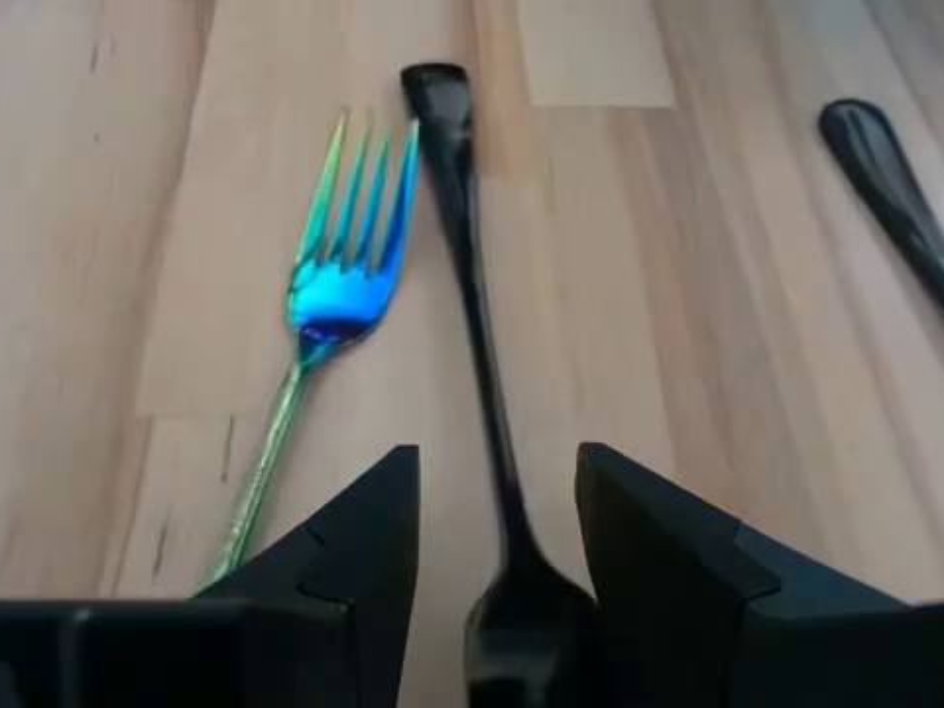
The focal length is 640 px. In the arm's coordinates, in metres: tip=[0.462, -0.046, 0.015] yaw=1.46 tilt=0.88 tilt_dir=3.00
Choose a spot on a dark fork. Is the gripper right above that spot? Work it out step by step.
Dark fork: pixel (531, 648)
Where the gripper would land: (496, 499)
Offset right in the image: about 0.005 m
Offset up in the image: about -0.028 m
Image right, in the arm's axes = (cos(yaw), sin(yaw)) = (cos(1.46), sin(1.46)) = (0.111, 0.994)
Image up, in the arm's axes = (-sin(yaw), cos(yaw)) = (-0.994, 0.111)
Move = offset right * image right + offset up * image up = 0.005 * (0.111, 0.994) + (-0.028) * (-0.994, 0.111) = (0.028, 0.002) m
Goal = tip + move = (0.462, -0.046) + (0.028, 0.002) = (0.490, -0.044) m
Distance to move = sqrt(0.028^2 + 0.002^2) = 0.028 m
Lined up (within 0.02 m)? 0.028 >= 0.02, so no
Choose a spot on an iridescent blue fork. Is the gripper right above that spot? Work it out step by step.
Iridescent blue fork: pixel (343, 282)
Where the gripper would land: (496, 499)
Offset right in the image: about -0.033 m
Offset up in the image: about 0.048 m
Image right, in the arm's axes = (cos(yaw), sin(yaw)) = (cos(1.46), sin(1.46)) = (0.111, 0.994)
Image up, in the arm's axes = (-sin(yaw), cos(yaw)) = (-0.994, 0.111)
Move = offset right * image right + offset up * image up = -0.033 * (0.111, 0.994) + 0.048 * (-0.994, 0.111) = (-0.051, -0.027) m
Goal = tip + move = (0.462, -0.046) + (-0.051, -0.027) = (0.411, -0.073) m
Distance to move = sqrt((-0.051)^2 + (-0.027)^2) = 0.058 m
Lined up (within 0.02 m)? 0.058 >= 0.02, so no
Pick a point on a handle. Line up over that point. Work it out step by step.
Handle: pixel (854, 126)
Where the gripper would land: (496, 499)
Offset right in the image: about 0.103 m
Offset up in the image: about 0.104 m
Image right, in the arm's axes = (cos(yaw), sin(yaw)) = (cos(1.46), sin(1.46)) = (0.111, 0.994)
Image up, in the arm's axes = (-sin(yaw), cos(yaw)) = (-0.994, 0.111)
Move = offset right * image right + offset up * image up = 0.103 * (0.111, 0.994) + 0.104 * (-0.994, 0.111) = (-0.092, 0.114) m
Goal = tip + move = (0.462, -0.046) + (-0.092, 0.114) = (0.370, 0.068) m
Distance to move = sqrt((-0.092)^2 + 0.114^2) = 0.146 m
Already lined up (within 0.02 m)? 0.146 >= 0.02, so no
